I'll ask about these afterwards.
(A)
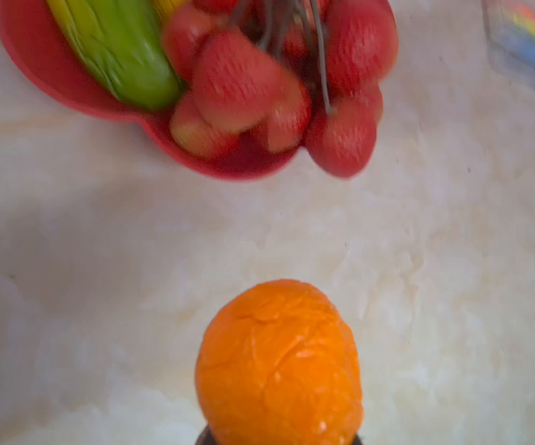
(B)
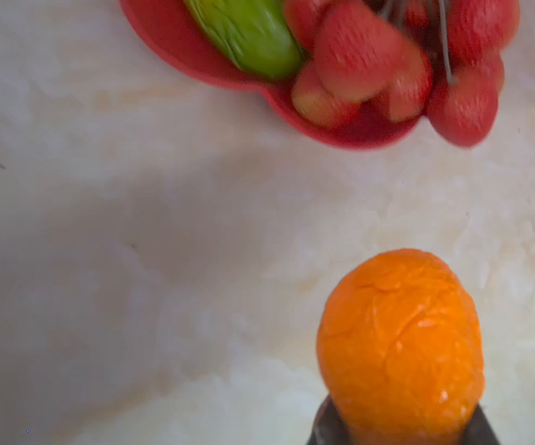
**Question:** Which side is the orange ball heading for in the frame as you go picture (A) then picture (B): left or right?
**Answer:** right

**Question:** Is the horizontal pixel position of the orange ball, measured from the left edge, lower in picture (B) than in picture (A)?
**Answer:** no

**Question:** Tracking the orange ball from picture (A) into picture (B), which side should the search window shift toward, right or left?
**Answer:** right

